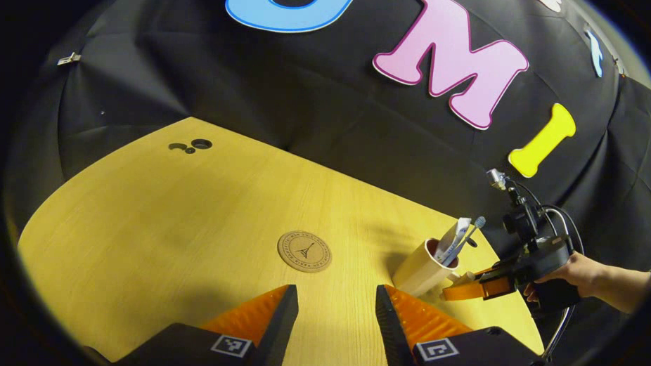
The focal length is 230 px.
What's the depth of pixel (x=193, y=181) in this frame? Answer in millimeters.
377 millimeters
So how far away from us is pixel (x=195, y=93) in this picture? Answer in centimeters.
49.5 centimeters
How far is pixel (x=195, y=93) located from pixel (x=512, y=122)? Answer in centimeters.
87.1 centimeters
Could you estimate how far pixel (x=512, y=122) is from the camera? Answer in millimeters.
440 millimeters
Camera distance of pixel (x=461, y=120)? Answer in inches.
18.7 inches
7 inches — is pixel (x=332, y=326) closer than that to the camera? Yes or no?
No
